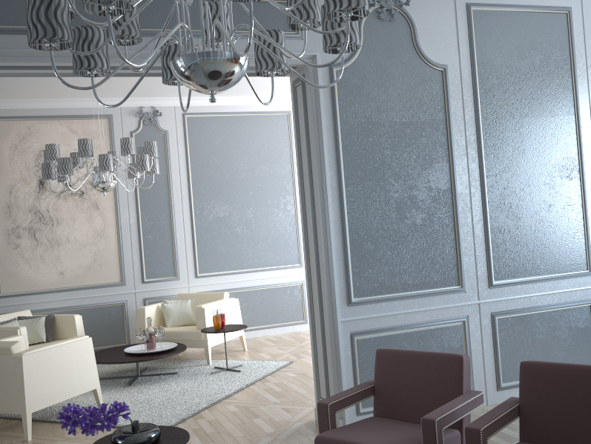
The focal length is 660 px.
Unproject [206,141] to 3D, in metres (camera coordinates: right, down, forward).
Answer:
(-1.00, -0.91, 7.37)

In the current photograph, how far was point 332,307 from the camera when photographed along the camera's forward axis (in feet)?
12.8

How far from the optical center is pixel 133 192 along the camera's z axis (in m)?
7.06

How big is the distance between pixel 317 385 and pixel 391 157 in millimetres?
1485

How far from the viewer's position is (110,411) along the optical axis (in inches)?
104

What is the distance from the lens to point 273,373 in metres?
5.60

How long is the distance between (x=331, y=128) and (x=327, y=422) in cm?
179

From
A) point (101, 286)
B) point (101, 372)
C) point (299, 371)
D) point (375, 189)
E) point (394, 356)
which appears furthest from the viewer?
point (101, 286)

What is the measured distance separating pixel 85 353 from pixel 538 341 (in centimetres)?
315

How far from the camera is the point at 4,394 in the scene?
4249mm

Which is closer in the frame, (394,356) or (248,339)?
(394,356)

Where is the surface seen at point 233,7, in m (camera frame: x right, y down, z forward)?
(-0.35, -1.22, 3.73)

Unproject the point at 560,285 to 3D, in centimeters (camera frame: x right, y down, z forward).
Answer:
(178, 43, 449)

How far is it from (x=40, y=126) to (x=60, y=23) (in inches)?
213

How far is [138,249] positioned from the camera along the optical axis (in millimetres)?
7064

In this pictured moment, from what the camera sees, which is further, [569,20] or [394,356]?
[569,20]

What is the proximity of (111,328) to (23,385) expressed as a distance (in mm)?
2765

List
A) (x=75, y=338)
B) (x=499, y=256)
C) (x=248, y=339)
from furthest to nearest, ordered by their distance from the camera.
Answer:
(x=248, y=339)
(x=75, y=338)
(x=499, y=256)

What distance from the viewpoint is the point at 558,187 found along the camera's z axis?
4506 mm

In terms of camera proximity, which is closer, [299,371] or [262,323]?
[299,371]

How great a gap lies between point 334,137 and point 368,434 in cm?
183

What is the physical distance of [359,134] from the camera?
157 inches

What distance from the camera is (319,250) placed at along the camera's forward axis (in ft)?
12.9
